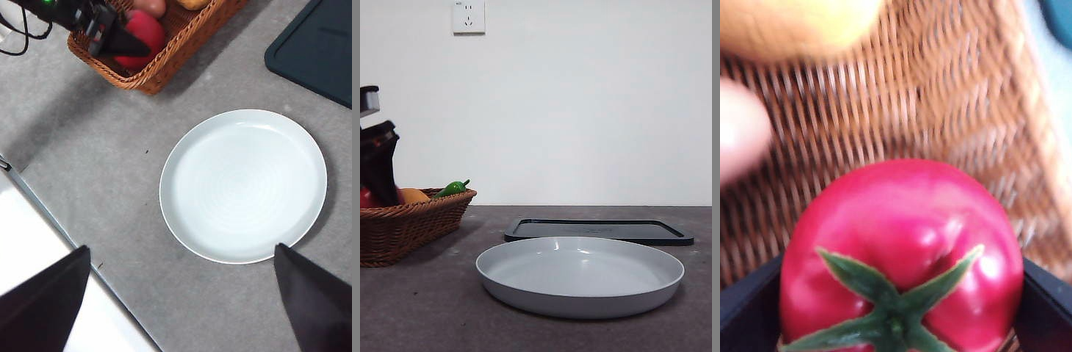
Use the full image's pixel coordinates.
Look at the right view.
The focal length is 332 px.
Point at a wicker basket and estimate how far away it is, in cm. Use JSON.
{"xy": [951, 95], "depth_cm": 16.1}
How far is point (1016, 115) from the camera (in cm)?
13.6
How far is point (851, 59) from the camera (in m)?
0.17
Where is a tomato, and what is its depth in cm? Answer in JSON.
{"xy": [900, 249], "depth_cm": 8.8}
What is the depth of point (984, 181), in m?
0.15
